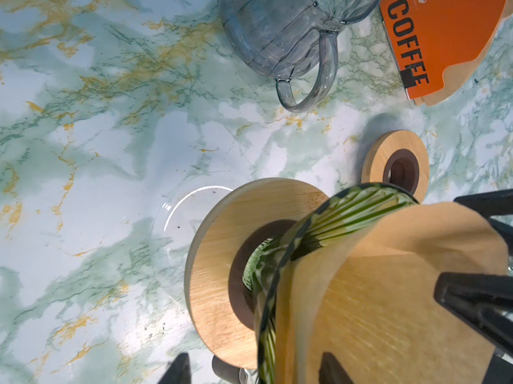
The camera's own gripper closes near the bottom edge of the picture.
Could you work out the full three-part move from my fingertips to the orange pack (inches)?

7.1 in right, then 4.7 in up, then 10.0 in forward.

